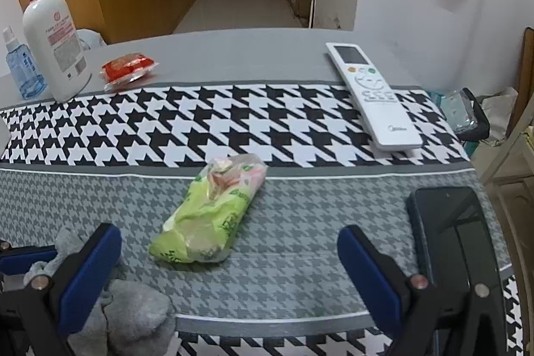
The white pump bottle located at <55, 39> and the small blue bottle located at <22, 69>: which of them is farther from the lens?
The small blue bottle
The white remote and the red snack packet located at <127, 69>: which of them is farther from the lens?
The red snack packet
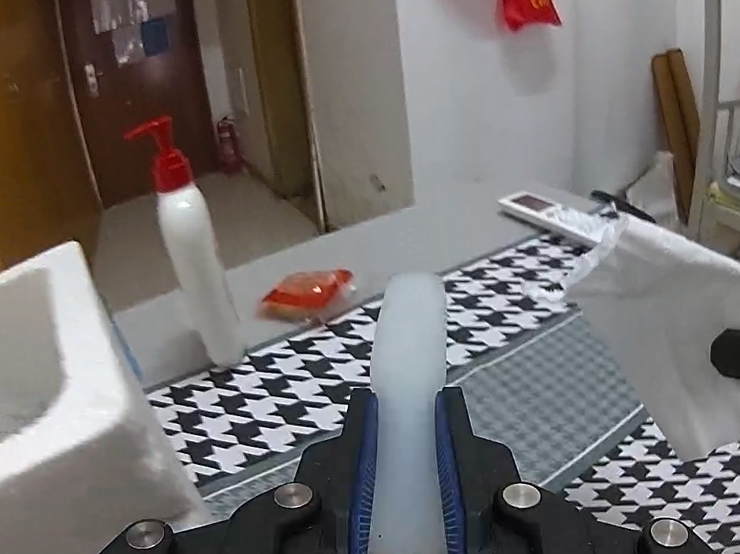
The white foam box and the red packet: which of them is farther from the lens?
The red packet
